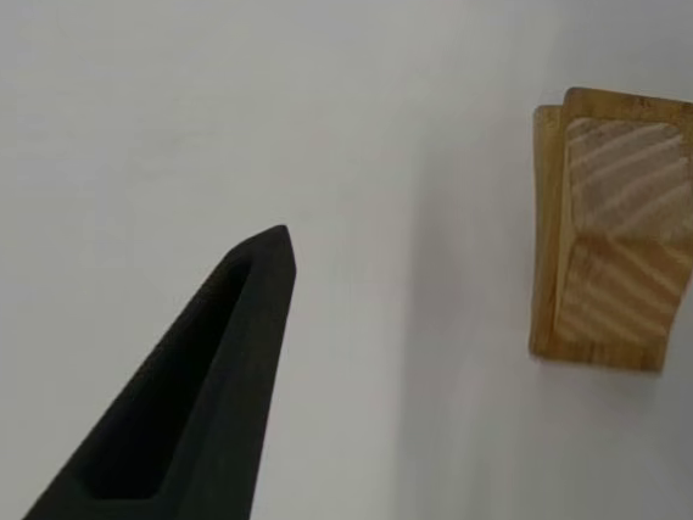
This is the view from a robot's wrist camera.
Input: What depth would a depth sensor at the camera report for point (160,175)?
Output: Around 8.9 in
Input: Camera distance of point (49,107)?
Output: Around 9.0 in
Input: Roughly how much farther back than point (627,200) is point (418,150)?
Output: Around 2.5 in
Input: quick q: point (529,322) under 16 in from the cam?
Output: Yes
Input: Find the depth of the arched building block at (619,230).
Output: Around 5.6 in
Input: distance point (627,200) and the arched building block at (619,230)
Output: Around 0.3 in
Input: how far away is point (506,464) from the camera in this shot
Output: Around 8.4 in
